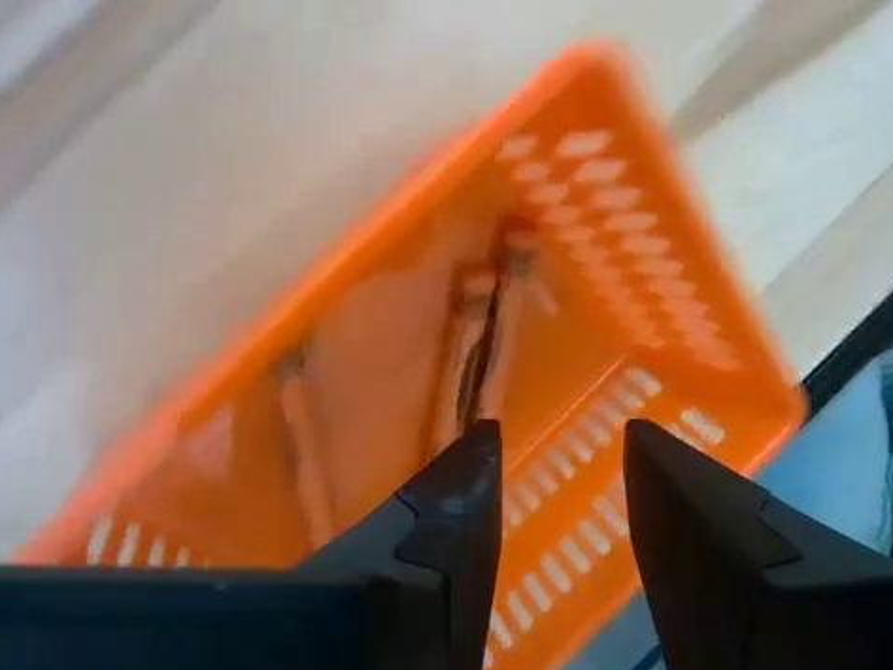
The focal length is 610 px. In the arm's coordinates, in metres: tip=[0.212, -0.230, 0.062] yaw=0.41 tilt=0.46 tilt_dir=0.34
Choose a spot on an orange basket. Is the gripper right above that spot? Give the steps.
Orange basket: pixel (378, 359)
Spot straight below the gripper: (436, 326)
Gap right in the picture ≈ -0.017 m
Gap up in the picture ≈ -0.008 m
Picture right, in the arm's axes = (cos(yaw), sin(yaw)) = (cos(0.41), sin(0.41)) = (0.917, 0.399)
Picture up, in the arm's axes = (-sin(yaw), cos(yaw)) = (-0.399, 0.917)
Move = gap right × picture right + gap up × picture up = -0.017 × (0.917, 0.399) + (-0.008) × (-0.399, 0.917) = (-0.012, -0.014) m
Goal = tip + move = (0.212, -0.230) + (-0.012, -0.014) = (0.200, -0.244) m
Distance to move = √((-0.012)² + (-0.014)²) = 0.018 m
Lined up (within 0.02 m)? 0.018 < 0.02, so yes
